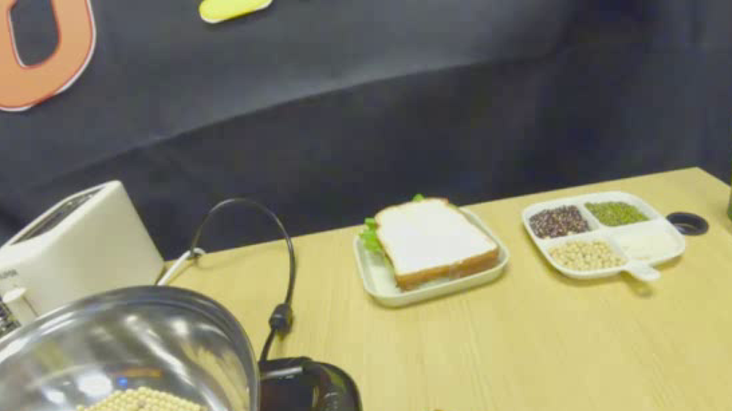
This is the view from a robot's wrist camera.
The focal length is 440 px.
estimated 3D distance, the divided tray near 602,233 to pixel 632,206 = 90 mm
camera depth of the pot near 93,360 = 255 mm
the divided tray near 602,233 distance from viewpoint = 411 mm
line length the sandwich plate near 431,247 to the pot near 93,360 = 326 mm
